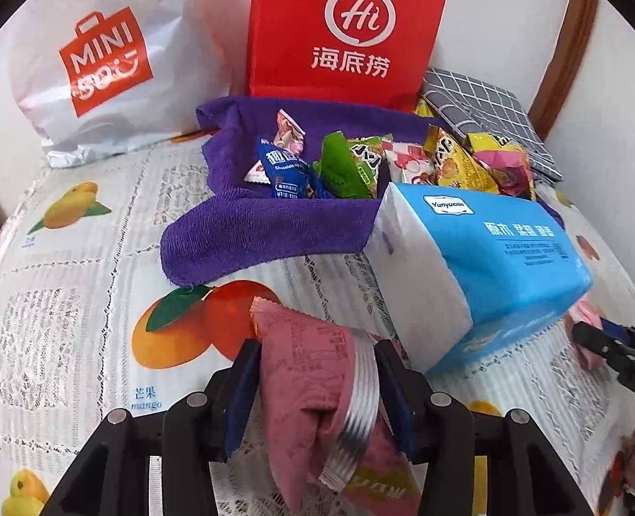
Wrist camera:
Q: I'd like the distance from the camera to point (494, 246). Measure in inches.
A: Roughly 4.5 in.
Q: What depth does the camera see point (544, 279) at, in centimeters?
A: Depth: 10.8 cm.
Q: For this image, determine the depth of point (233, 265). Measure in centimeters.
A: Around 15.1 cm.
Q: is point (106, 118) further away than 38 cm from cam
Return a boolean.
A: false
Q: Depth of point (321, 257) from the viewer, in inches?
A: 6.8 in from the camera.
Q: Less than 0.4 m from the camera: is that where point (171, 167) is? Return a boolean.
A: true
